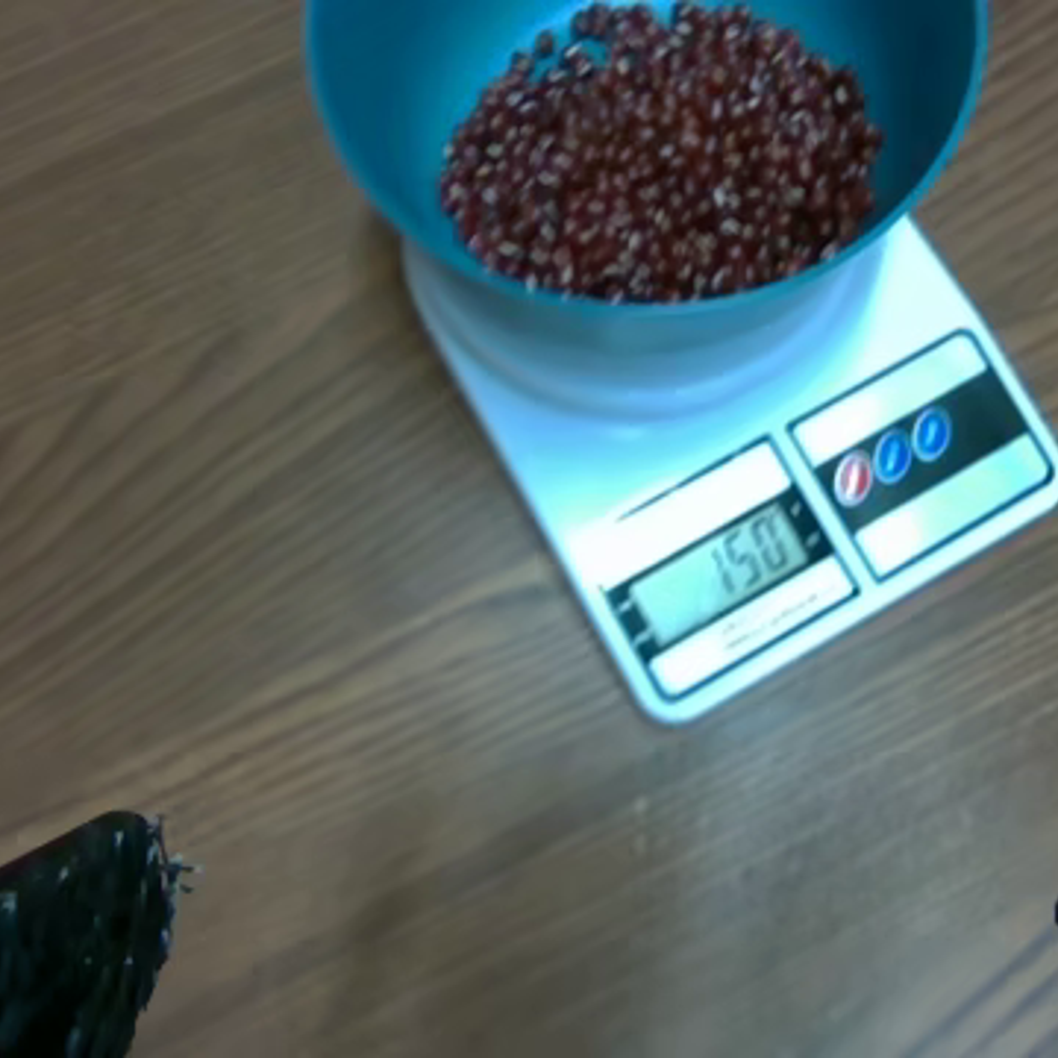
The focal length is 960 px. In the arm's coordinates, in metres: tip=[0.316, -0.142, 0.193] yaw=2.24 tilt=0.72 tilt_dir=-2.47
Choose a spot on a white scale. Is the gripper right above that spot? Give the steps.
White scale: at (768, 471)
Where the gripper would land: (632, 813)
Gap right in the image ≈ 0.040 m
Gap up in the image ≈ 0.101 m
Image right, in the arm's axes = (cos(yaw), sin(yaw)) = (cos(2.24), sin(2.24)) = (-0.620, 0.784)
Image up, in the arm's axes = (-sin(yaw), cos(yaw)) = (-0.784, -0.620)
Move = gap right × image right + gap up × image up = 0.040 × (-0.620, 0.784) + 0.101 × (-0.784, -0.620) = (-0.104, -0.031) m
Target = tip + move = (0.316, -0.142) + (-0.104, -0.031) = (0.212, -0.173) m
Distance to move = √((-0.104)² + (-0.031)²) = 0.109 m
Lined up (within 0.02 m)? 0.109 ≥ 0.02, so no
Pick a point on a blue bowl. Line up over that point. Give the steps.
Blue bowl: at (404, 54)
Where the gripper would land: (632, 813)
Gap right in the image ≈ -0.066 m
Gap up in the image ≈ 0.208 m
Image right, in the arm's axes = (cos(yaw), sin(yaw)) = (cos(2.24), sin(2.24)) = (-0.620, 0.784)
Image up, in the arm's axes = (-sin(yaw), cos(yaw)) = (-0.784, -0.620)
Move = gap right × image right + gap up × image up = -0.066 × (-0.620, 0.784) + 0.208 × (-0.784, -0.620) = (-0.122, -0.181) m
Target = tip + move = (0.316, -0.142) + (-0.122, -0.181) = (0.194, -0.323) m
Distance to move = √((-0.122)² + (-0.181)²) = 0.218 m
Already lined up (within 0.02 m)? 0.218 ≥ 0.02, so no
